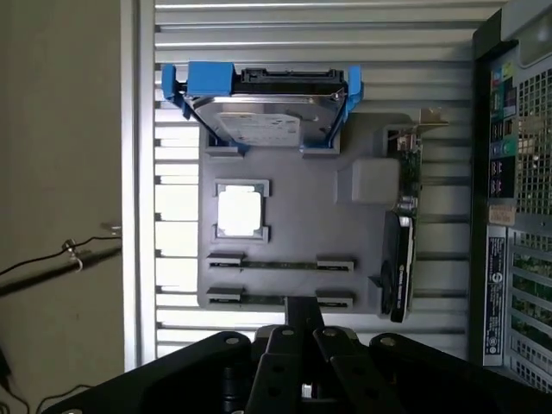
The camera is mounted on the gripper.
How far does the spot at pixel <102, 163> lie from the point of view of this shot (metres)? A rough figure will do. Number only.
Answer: 1.23
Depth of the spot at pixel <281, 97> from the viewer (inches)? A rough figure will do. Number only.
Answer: 8
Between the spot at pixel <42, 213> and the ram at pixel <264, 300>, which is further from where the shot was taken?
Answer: spot at pixel <42, 213>
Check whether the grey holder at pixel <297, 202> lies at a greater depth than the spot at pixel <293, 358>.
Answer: yep
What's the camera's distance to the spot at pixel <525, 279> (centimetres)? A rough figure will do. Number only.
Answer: 31
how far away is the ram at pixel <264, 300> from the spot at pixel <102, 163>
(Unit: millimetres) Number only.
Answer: 1104
